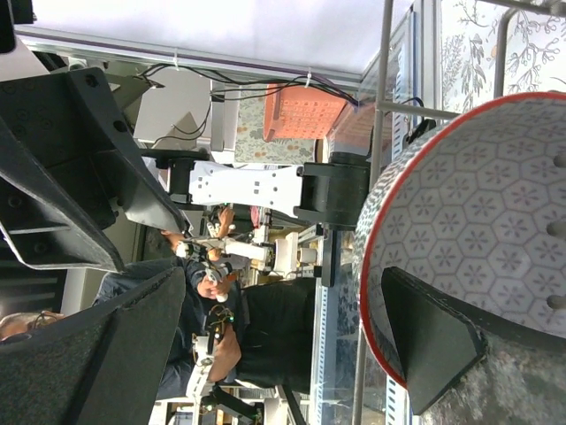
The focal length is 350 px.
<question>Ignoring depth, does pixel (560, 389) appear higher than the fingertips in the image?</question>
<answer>No</answer>
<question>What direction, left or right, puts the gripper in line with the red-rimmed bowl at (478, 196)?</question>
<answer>Right</answer>
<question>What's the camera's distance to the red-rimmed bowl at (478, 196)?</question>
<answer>14.1 centimetres</answer>
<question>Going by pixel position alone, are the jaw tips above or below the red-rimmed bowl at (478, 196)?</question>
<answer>Below</answer>
